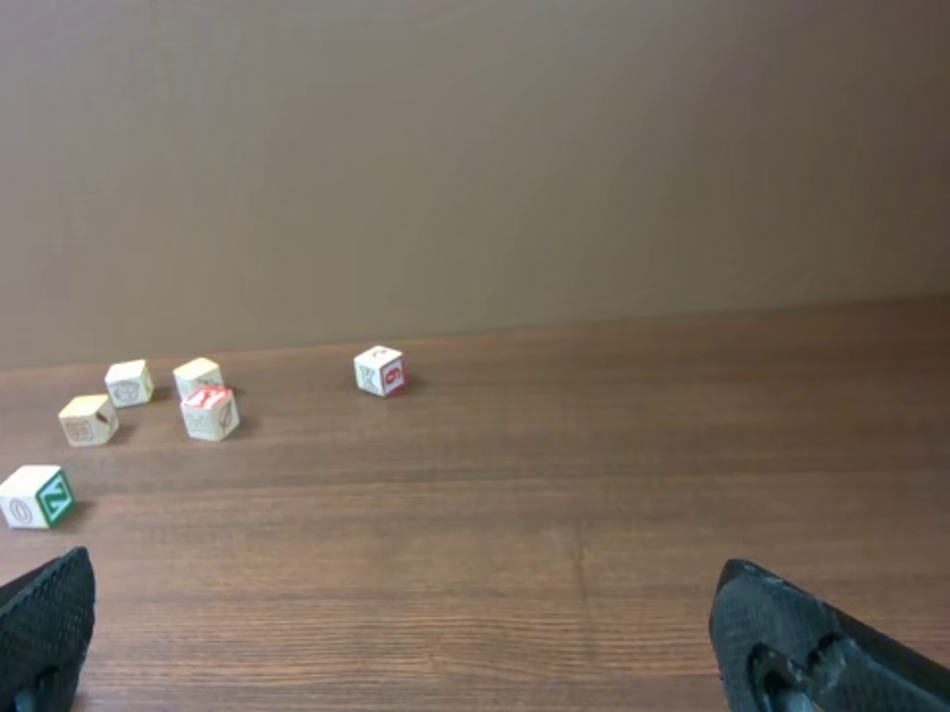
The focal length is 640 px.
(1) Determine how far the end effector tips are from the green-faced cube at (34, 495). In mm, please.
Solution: ~394 millimeters.
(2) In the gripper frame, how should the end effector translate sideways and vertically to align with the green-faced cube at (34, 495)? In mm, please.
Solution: Left: 237 millimeters; down: 179 millimeters.
